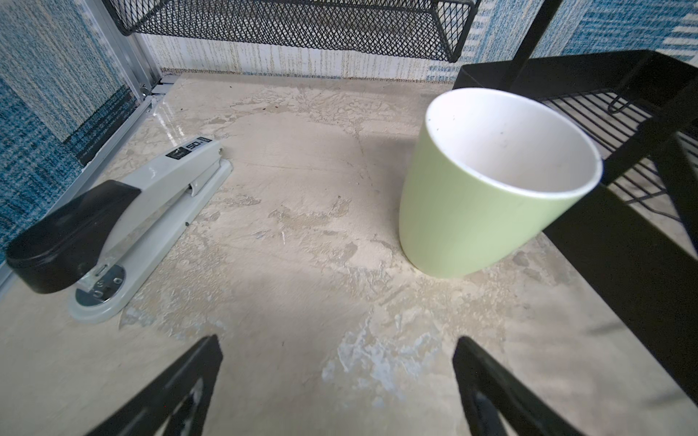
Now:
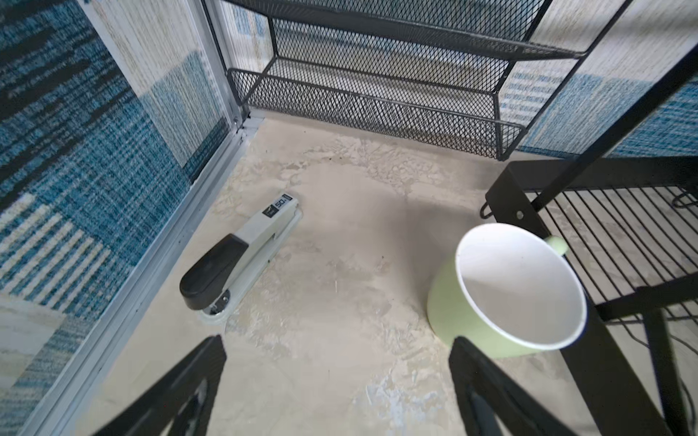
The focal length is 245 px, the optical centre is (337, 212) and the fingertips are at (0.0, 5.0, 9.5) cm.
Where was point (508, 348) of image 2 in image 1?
[522, 220]
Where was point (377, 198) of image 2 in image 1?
[324, 140]
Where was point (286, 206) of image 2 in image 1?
[203, 147]
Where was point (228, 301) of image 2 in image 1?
[121, 282]
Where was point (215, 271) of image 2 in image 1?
[76, 226]
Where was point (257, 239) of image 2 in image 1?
[157, 185]
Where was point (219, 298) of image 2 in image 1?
[99, 275]
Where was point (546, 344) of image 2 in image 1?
[564, 192]
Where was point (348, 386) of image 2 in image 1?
[313, 355]
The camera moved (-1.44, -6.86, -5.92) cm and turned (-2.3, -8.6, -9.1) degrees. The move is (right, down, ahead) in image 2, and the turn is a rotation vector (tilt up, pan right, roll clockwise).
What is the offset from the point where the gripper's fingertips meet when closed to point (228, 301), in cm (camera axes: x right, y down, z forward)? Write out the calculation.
Same point in image 1: (121, 282)
Lens distortion: small
Without the rotation = (121, 282) rotated by (2.3, 8.6, 9.1) degrees = (174, 236)
Shift in y = 236 - 301 = -65 px
Pixels from centre = 236 - 212 = 24 px
Depth = (focal length * move down - pixels from centre * move ahead) / shift = (245 * (-6.86) - 24 * (-5.92)) / (-65) = (-1680.7 - (-142.08)) / (-65) = -1538.62 / (-65) = 23.7 cm
Right of the camera ≈ -10.6 cm
Down from the camera ≈ 8.1 cm
Offset = (right, down, depth) - fingertips = (-10.6, 8.1, 23.7) - (0.0, 5.0, 9.5) = (-10.6, 3.1, 14.2) cm
Between the fingers? no
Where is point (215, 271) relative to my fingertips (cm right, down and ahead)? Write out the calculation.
Same point in image 1: (76, 226)
Lens distortion: small
Without the rotation = (76, 226) rotated by (2.3, 8.6, 9.1) degrees = (145, 182)
Shift in y = 182 - 271 = -89 px
Pixels from centre = 182 - 212 = -30 px
Depth = (focal length * move down - pixels from centre * move ahead) / shift = (245 * (-6.86) - (-30) * (-5.92)) / (-89) = (-1680.7 - 177.6) / (-89) = -1858.3 / (-89) = 20.9 cm
Right of the camera ≈ -10.5 cm
Down from the camera ≈ 4.8 cm
Offset = (right, down, depth) - fingertips = (-10.5, 4.8, 20.9) - (0.0, 5.0, 9.5) = (-10.5, -0.2, 11.4) cm
Between the fingers? no
